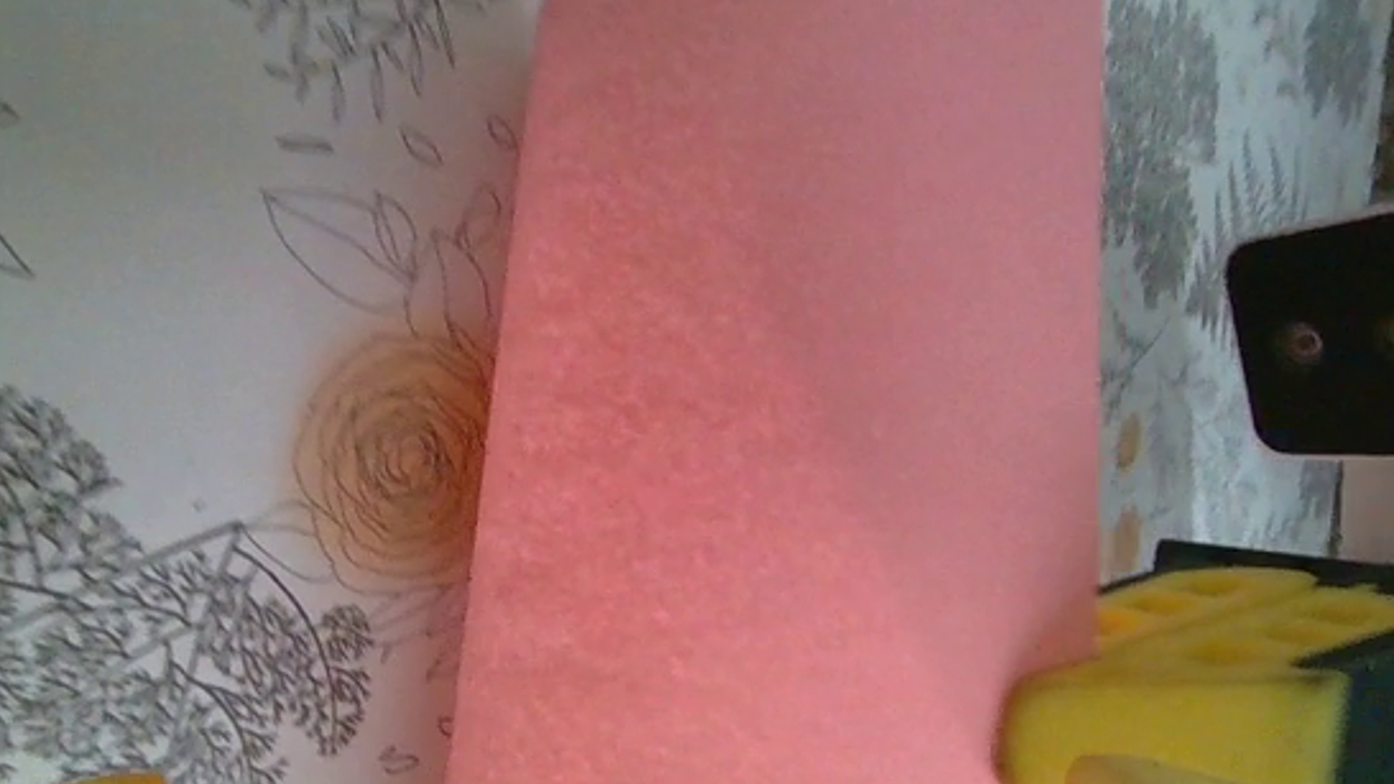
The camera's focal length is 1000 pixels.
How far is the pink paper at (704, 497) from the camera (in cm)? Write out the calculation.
Physical size: about 8.2 cm
Edges: (486, 492), (1093, 506)
Size in the image = sqrt((1093 - 486)^2 + (506 - 492)^2) = 607 px
Distance = focal length * physical size / size in the image = 1000 * 8.2 / 607 = 13.5 cm
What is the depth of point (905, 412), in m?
0.124
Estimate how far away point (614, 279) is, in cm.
12.5
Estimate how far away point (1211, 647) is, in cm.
13.7
